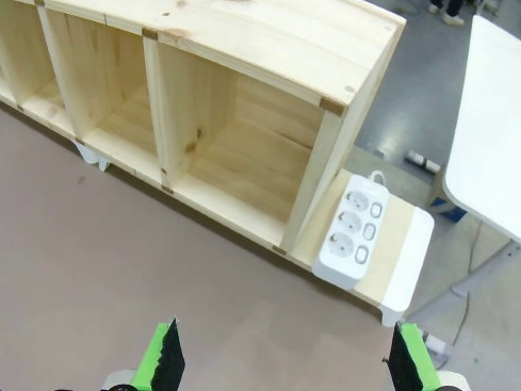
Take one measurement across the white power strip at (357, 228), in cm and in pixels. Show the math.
Real size: about 7.0 cm
Edge pixels: (333, 218), (378, 237)
Size in the image = sqrt((378 - 333)^2 + (237 - 218)^2) = 49 px
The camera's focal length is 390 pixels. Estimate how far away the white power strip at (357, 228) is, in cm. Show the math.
Distance = focal length * real size / size in the image = 390 * 7.0 / 49 = 55.7 cm
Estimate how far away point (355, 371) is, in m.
0.527
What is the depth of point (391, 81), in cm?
245.5
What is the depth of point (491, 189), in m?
0.789
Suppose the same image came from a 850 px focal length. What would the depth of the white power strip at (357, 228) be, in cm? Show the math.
Distance = focal length * real size / size in the image = 850 * 7.0 / 49 = 121.4 cm
